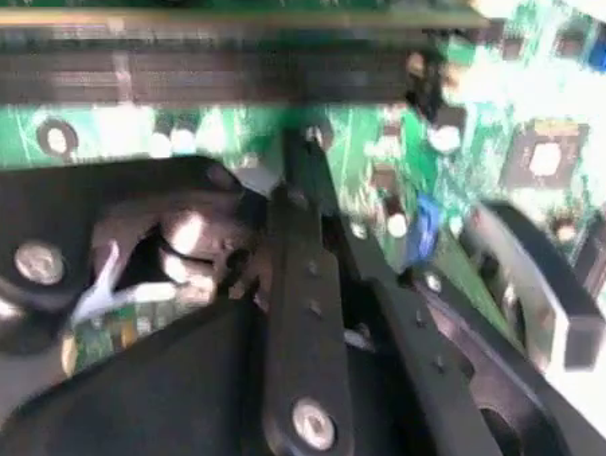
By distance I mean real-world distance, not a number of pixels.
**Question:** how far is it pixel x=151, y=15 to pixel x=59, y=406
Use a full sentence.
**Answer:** From pixel x=151, y=15 to pixel x=59, y=406 it is 73 millimeters.

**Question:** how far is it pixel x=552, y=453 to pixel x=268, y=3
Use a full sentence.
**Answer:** From pixel x=552, y=453 to pixel x=268, y=3 it is 97 millimeters.

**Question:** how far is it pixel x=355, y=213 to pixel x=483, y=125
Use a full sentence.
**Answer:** From pixel x=355, y=213 to pixel x=483, y=125 it is 47 millimeters.

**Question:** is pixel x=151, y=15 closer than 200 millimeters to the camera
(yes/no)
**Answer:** yes

